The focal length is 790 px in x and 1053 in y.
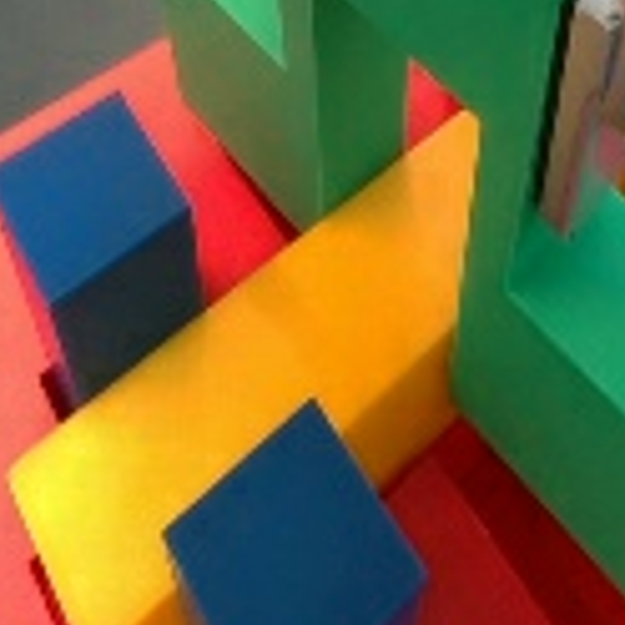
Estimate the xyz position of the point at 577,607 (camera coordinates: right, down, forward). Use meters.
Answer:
(0.075, 0.062, 0.221)

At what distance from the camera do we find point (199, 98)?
214mm

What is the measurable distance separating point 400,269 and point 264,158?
4.4cm

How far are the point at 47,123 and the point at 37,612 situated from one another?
0.109 meters

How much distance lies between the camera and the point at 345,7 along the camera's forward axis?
0.154 metres

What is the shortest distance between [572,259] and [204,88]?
0.350 ft

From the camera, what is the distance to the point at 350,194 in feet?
0.626

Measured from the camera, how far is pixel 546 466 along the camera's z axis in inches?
6.35

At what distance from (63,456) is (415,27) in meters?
0.093

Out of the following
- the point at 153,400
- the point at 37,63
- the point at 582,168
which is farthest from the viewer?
the point at 37,63

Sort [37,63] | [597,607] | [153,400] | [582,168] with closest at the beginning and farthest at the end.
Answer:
[582,168], [153,400], [597,607], [37,63]

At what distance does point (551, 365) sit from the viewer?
14.2 centimetres

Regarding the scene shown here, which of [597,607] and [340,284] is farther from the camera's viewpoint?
[597,607]

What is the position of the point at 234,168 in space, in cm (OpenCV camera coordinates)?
(-2.2, -3.2, 23.2)

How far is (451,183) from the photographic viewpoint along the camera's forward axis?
0.189 metres

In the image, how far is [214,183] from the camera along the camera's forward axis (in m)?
0.230

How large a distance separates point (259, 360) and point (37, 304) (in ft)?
0.152

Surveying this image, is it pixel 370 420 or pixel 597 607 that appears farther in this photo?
pixel 597 607

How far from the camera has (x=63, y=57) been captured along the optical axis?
0.325 meters

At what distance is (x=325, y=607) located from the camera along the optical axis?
0.123m

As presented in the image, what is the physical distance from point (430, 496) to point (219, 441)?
0.184 feet

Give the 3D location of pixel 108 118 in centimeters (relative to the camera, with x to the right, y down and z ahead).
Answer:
(-4.2, -3.0, 16.5)
